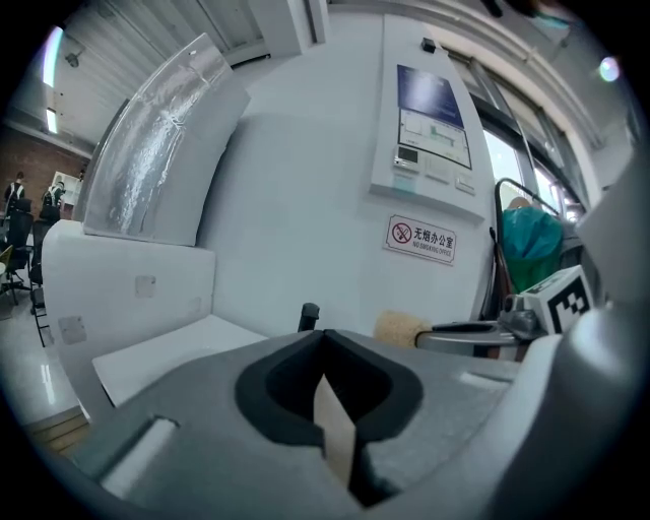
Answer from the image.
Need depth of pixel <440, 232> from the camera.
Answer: 0.434 metres
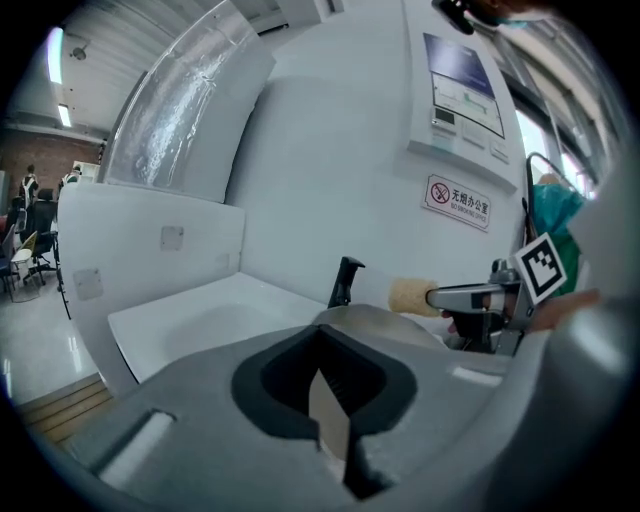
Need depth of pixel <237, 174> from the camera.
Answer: 0.501 metres
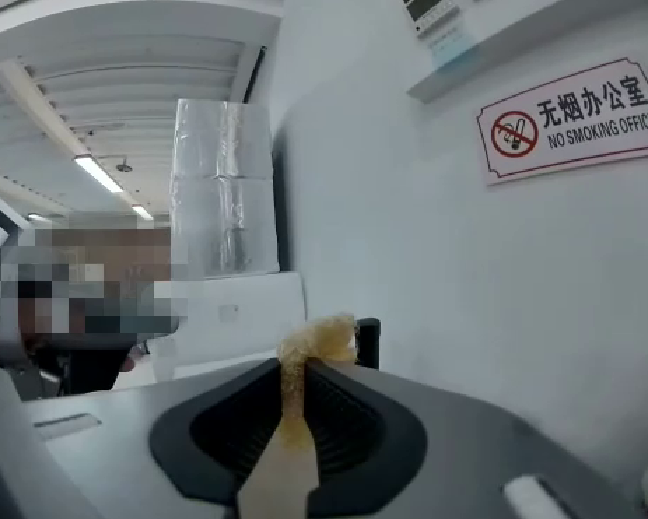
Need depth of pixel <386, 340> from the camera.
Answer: 0.423 metres
